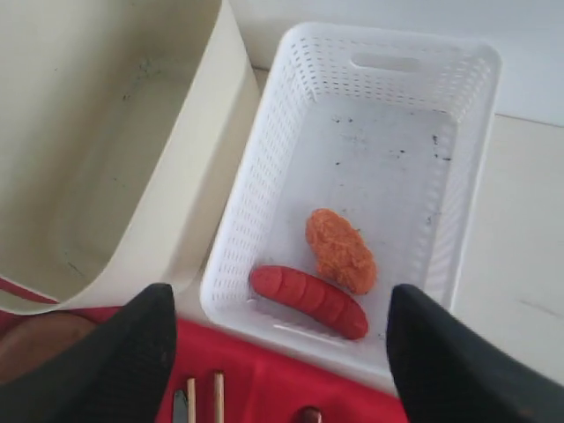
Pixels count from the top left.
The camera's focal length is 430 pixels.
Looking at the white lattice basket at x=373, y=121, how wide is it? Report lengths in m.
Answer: 0.143 m wide.
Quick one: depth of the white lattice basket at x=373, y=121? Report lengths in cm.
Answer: Depth: 36.3 cm.
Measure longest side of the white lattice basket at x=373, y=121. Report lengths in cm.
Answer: Somewhere around 21.1 cm.
